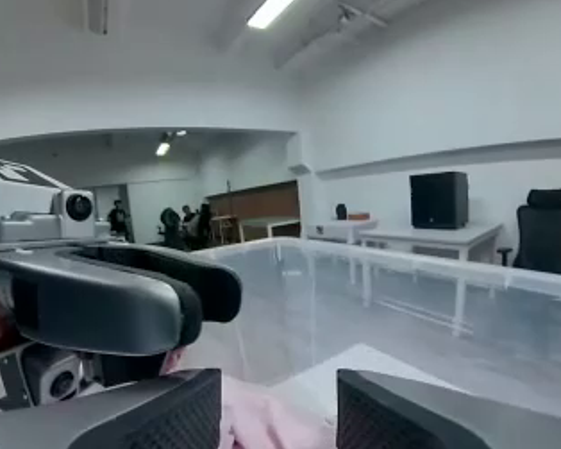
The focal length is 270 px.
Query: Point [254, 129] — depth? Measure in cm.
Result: Approximately 367.3 centimeters.
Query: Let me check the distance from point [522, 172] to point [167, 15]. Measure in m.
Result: Estimated: 4.001 meters.
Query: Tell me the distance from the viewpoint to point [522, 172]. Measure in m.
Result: Roughly 1.910 meters.
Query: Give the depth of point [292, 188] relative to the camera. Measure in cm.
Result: 474.3 centimeters from the camera.
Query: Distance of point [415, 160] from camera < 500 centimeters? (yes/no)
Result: Yes.
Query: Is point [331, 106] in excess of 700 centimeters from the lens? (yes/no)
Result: No.
